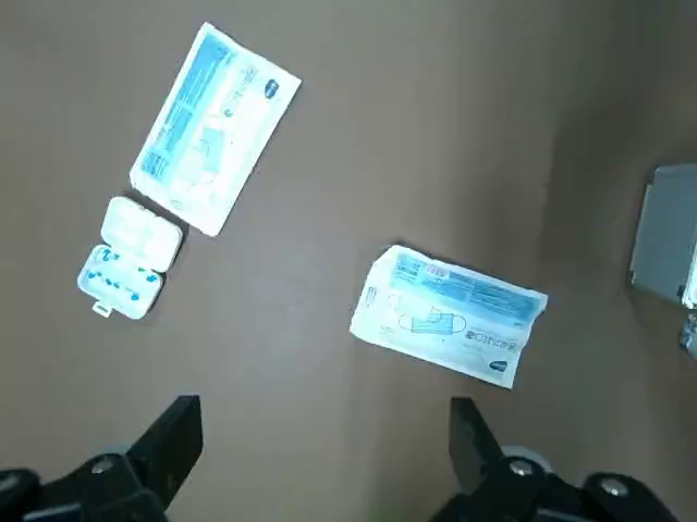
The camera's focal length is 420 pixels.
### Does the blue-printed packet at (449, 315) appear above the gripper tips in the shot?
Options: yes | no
yes

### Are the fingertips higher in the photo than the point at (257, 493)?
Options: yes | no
yes

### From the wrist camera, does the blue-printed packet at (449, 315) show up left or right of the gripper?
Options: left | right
right

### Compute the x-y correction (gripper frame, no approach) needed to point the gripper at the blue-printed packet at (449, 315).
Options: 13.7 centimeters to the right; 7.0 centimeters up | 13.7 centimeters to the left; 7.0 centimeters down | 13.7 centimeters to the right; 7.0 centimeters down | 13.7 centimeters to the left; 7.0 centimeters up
13.7 centimeters to the right; 7.0 centimeters down

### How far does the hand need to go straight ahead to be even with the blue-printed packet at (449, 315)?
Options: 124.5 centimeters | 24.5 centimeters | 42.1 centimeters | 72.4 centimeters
42.1 centimeters

